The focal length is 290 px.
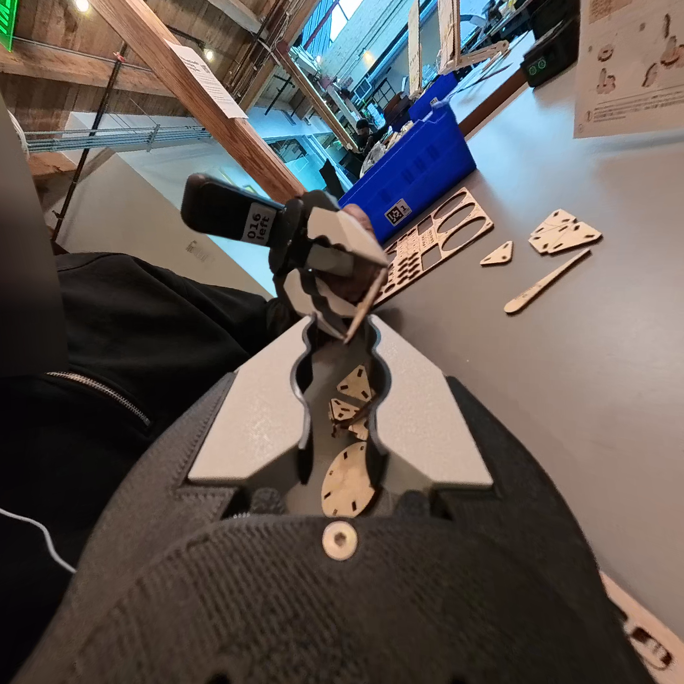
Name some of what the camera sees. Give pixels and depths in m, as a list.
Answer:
- blue bin (414,170): 0.458 m
- cut-out wooden sheet (436,237): 0.376 m
- stick (532,292): 0.190 m

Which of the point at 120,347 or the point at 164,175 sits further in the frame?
the point at 164,175

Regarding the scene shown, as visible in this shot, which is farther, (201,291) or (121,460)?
(201,291)

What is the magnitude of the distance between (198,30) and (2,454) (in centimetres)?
583.7

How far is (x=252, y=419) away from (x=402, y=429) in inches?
1.58

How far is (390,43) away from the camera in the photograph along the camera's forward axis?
4986 millimetres

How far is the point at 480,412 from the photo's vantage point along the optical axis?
80mm

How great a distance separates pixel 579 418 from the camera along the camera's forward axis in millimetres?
126

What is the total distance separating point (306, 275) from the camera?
0.244 m

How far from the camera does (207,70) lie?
171.9cm

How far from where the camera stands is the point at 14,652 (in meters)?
0.174

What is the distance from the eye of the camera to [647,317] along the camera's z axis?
0.134 metres

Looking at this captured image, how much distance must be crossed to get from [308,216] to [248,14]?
230.90 inches

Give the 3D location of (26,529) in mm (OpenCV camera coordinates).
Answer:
(-212, 126, 192)

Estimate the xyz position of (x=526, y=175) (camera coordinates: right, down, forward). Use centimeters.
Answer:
(20.5, -18.5, 31.9)

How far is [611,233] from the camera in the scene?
181 mm

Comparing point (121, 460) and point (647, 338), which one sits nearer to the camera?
point (647, 338)

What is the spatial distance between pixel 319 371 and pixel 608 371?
0.278 metres
